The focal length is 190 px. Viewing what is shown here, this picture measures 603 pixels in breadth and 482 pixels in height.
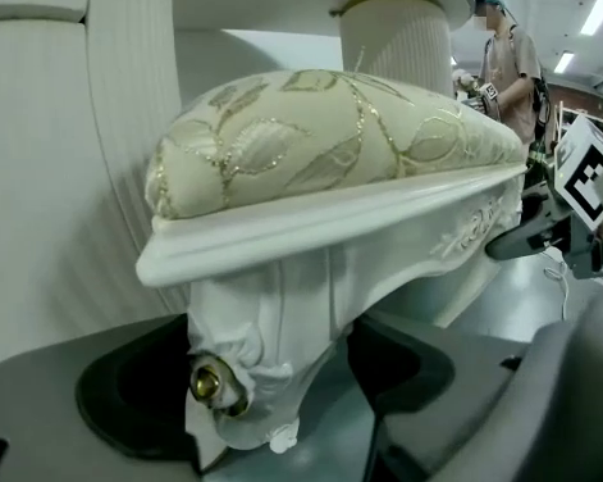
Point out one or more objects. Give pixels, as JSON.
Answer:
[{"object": "white stool leg", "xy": [264, 328]}, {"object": "person", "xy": [507, 46]}]

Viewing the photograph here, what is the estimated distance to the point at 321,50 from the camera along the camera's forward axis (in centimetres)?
52.7

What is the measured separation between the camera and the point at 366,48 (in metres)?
0.300

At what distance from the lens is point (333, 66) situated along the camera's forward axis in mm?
579

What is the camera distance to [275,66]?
47.0 cm

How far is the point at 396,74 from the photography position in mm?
301

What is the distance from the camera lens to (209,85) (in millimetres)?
392

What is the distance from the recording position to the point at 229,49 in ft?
1.221

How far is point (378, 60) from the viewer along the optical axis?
11.89 inches

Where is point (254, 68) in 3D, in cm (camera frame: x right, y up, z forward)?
(-12.9, 51.8, 43.9)

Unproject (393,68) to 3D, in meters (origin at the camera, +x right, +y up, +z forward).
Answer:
(0.204, 0.346, 0.297)
